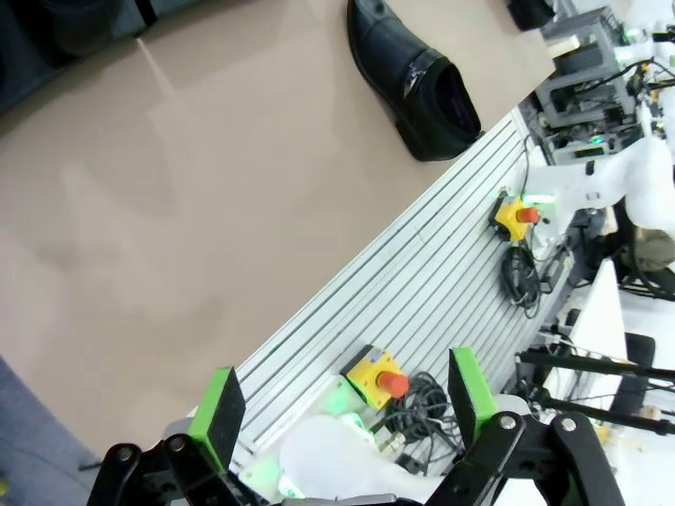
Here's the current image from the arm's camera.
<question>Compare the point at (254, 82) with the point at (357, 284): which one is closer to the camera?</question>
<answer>The point at (254, 82) is the nearer one.</answer>
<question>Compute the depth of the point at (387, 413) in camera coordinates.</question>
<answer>It's roughly 66.7 cm from the lens.</answer>
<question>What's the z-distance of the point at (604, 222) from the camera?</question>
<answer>It's 183.8 cm away.</answer>
